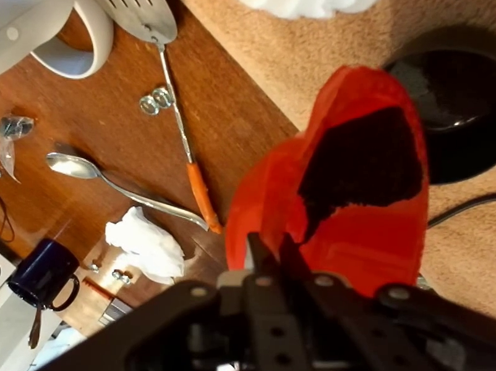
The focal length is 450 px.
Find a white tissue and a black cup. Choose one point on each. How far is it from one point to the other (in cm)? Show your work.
White tissue: pixel (153, 250), depth: about 58.4 cm
Black cup: pixel (44, 272), depth: about 77.5 cm
Offset across the image: about 20.6 cm
Depth offset = 77.5 - 58.4 = 19.1 cm
Distance = sqrt(offset across the image^2 + depth offset^2) = sqrt(20.6^2 + 19.1^2) = 28.1 cm
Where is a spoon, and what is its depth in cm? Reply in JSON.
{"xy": [73, 166], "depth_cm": 53.7}
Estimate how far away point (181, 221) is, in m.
0.535
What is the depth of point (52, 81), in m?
0.468
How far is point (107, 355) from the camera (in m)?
0.095
